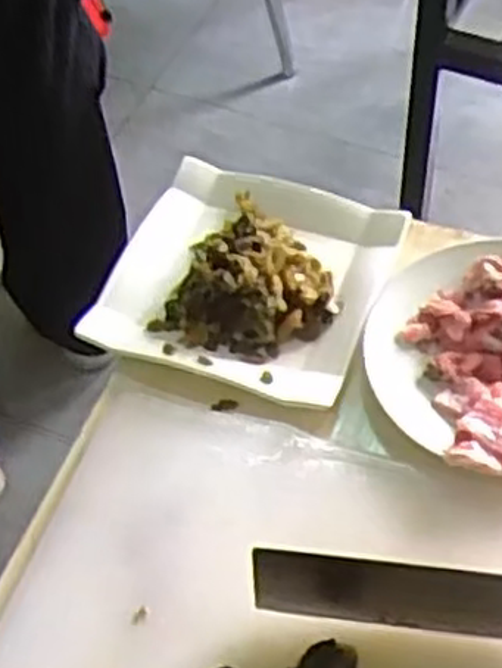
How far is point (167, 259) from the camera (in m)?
0.762
